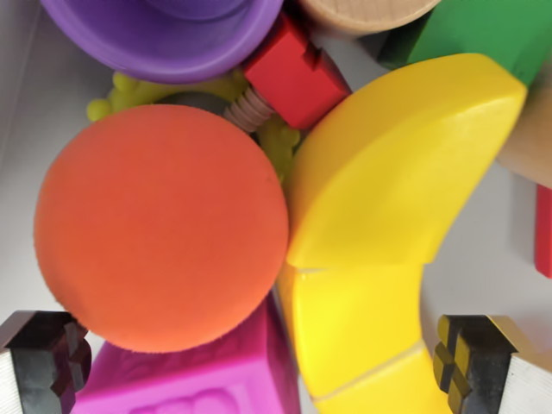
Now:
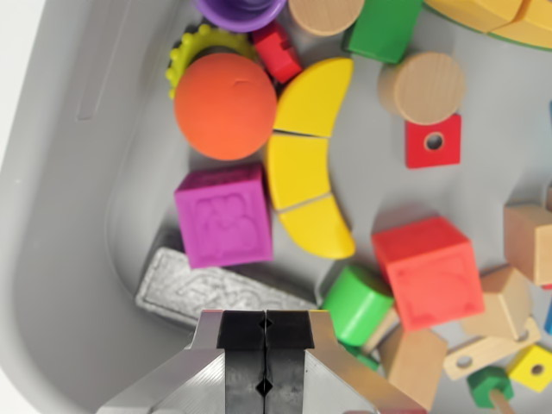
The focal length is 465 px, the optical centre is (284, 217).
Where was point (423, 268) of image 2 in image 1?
out of view
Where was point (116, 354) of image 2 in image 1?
out of view
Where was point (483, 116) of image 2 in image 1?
out of view
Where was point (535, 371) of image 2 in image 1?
out of view
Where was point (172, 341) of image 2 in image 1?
out of view
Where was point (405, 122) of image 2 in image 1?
[539, 189]
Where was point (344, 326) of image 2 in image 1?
out of view
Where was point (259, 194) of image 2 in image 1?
[265, 386]
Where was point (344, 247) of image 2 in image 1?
out of view
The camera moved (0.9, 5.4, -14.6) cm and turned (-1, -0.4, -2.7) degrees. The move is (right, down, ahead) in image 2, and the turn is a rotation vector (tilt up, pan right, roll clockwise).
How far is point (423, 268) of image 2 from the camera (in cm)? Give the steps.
In image 1: out of view, so can't triangulate
Depth by eye: about 28.8 cm
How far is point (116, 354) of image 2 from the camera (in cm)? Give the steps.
In image 1: out of view, so can't triangulate
Depth by eye: about 29.2 cm
